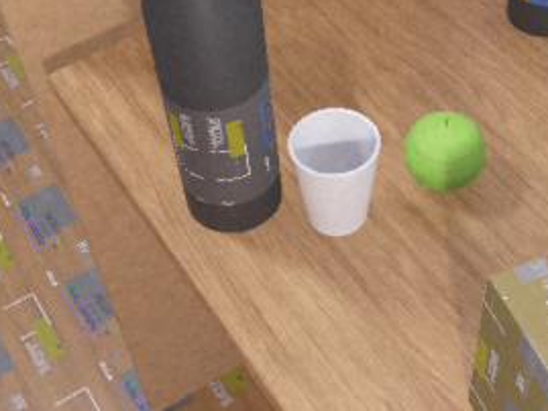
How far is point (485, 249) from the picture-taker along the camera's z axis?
83.6 centimetres

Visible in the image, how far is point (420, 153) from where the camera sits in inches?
33.01

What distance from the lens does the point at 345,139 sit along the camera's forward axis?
0.84 metres

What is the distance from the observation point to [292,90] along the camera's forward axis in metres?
0.97

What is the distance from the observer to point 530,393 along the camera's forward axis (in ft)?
2.02

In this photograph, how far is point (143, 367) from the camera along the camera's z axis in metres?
1.59

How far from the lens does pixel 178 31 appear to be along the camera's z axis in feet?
2.25

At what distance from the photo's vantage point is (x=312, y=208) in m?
0.83
